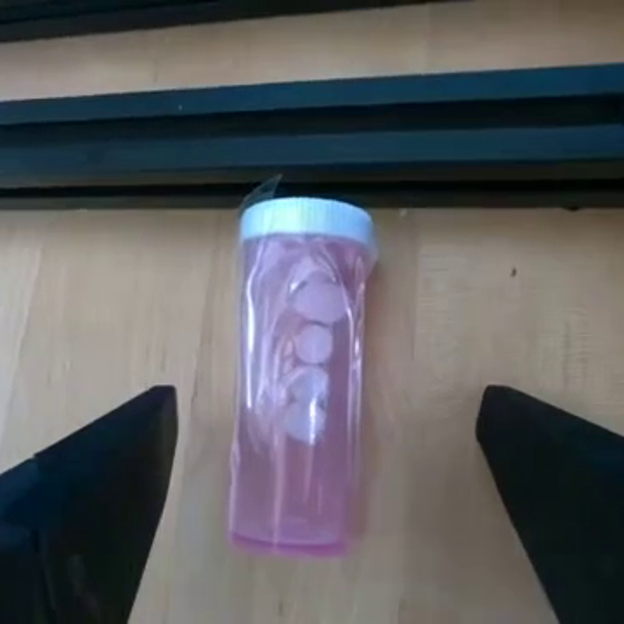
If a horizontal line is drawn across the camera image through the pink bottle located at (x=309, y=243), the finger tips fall below it.
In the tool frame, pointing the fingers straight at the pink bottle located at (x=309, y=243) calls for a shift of 0.7 cm to the left and 3.0 cm up.
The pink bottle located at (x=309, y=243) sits 3.2 cm from the gripper's fingertips.
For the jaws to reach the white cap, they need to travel 1.0 cm to the left, 3.5 cm up and 0.9 cm forward.
